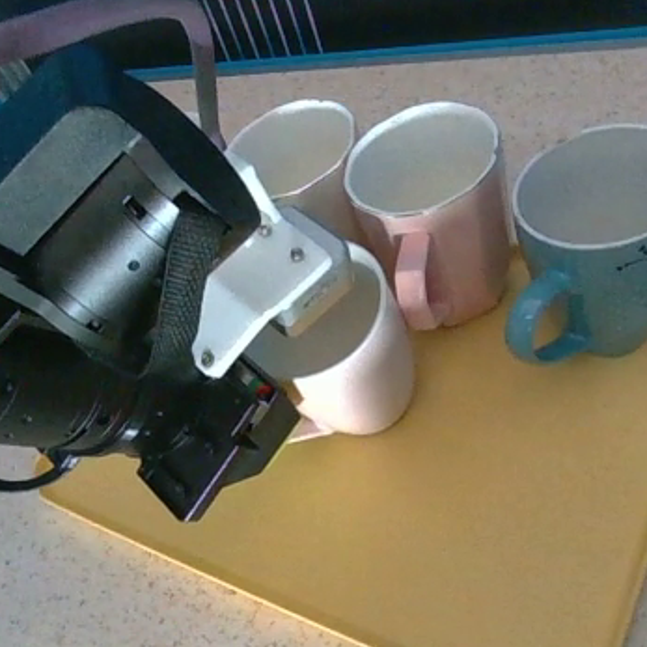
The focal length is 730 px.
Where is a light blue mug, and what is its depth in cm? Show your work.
Location: (606, 206)
Edges: (599, 355), (611, 126)
Apparent size = √((611 − 599)² + (355 − 126)²) = 229 px
Actual size ≈ 11.6 cm
Depth = focal length × actual size / apparent size = 730 × 11.6 / 229 = 37.0 cm
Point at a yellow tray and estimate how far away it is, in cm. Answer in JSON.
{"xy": [474, 541], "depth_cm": 37.6}
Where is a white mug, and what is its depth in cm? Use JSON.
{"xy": [349, 366], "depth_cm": 35.5}
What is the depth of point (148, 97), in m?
0.204
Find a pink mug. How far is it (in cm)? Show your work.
Location: (424, 174)
Edges: (412, 106), (452, 324)
Apparent size = √((452 − 412)² + (324 − 106)²) = 222 px
Actual size ≈ 12.5 cm
Depth = focal length × actual size / apparent size = 730 × 12.5 / 222 = 41.1 cm
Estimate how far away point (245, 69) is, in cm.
73.3
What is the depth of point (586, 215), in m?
0.358
